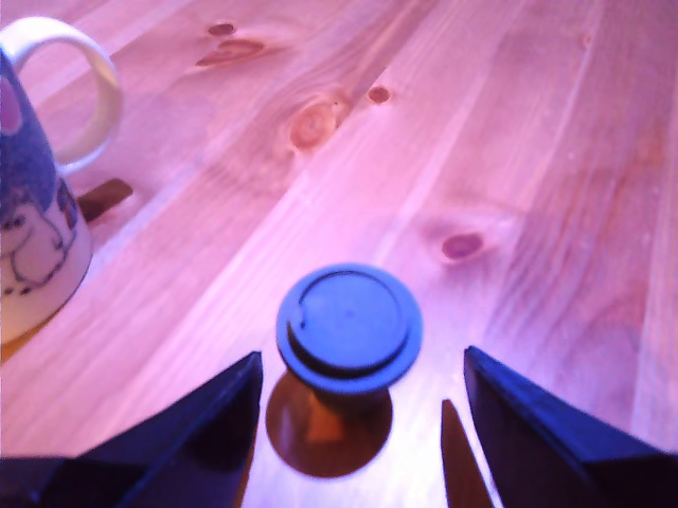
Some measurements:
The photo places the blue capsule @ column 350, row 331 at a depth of 11 centimetres.
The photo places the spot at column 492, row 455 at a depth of 11 centimetres.
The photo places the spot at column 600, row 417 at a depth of 14 centimetres.
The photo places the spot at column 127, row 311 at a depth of 16 centimetres.
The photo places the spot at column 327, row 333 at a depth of 11 centimetres.
